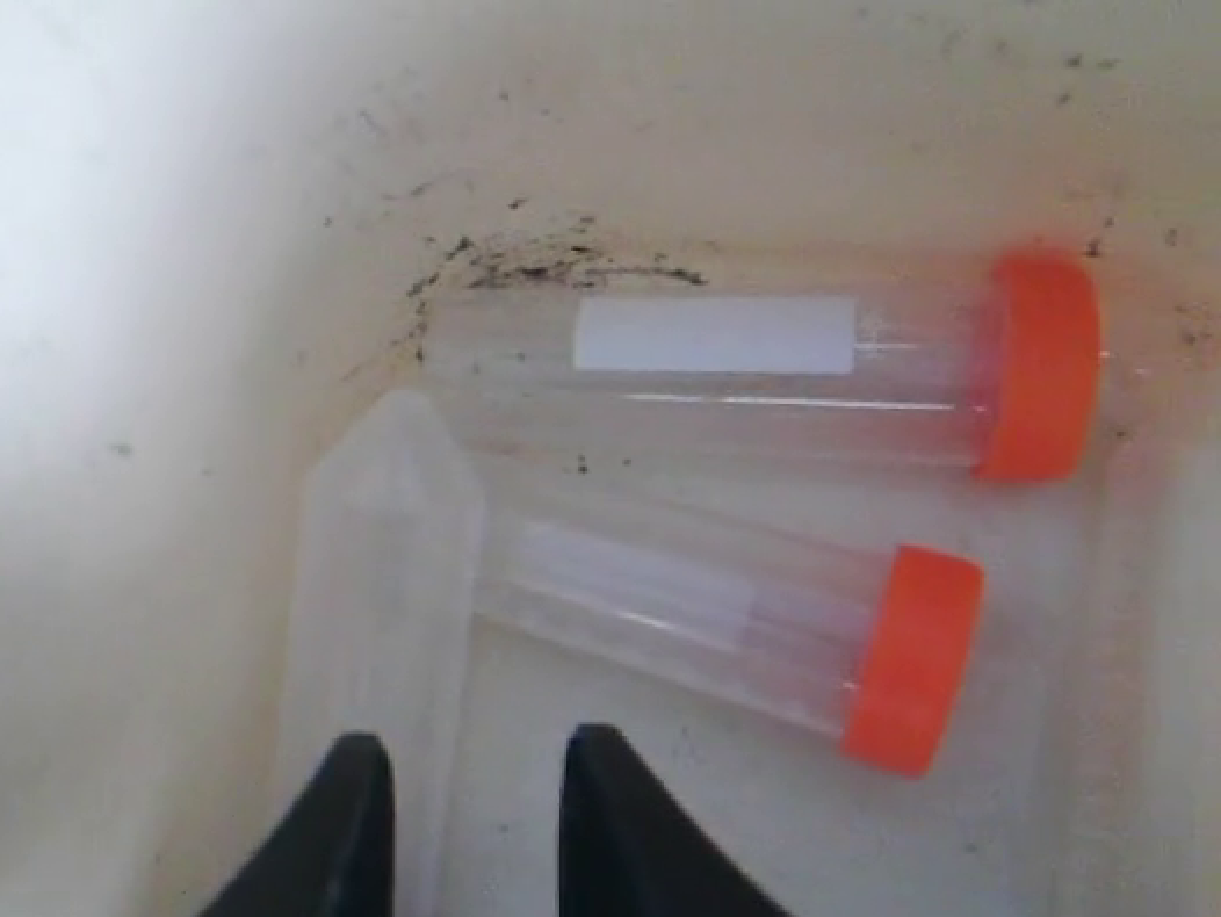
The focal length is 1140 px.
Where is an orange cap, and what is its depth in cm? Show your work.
Pixel: (934, 590)
Opposite edges: (884, 769), (947, 555)
Size in pixels = √((947 - 884)² + (769 - 555)²) = 223 px
Actual size ≈ 3.5 cm
Depth = focal length × actual size / size in pixels = 1140 × 3.5 / 223 = 17.9 cm
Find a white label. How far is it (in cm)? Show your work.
Pixel: (625, 335)
Opposite edges: (574, 336), (855, 336)
Size in pixels = 855 - 574 = 281 px
Actual size ≈ 4.8 cm
Depth = focal length × actual size / size in pixels = 1140 × 4.8 / 281 = 19.5 cm
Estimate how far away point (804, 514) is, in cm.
20.5
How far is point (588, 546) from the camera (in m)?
0.214
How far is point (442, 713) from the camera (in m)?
0.214
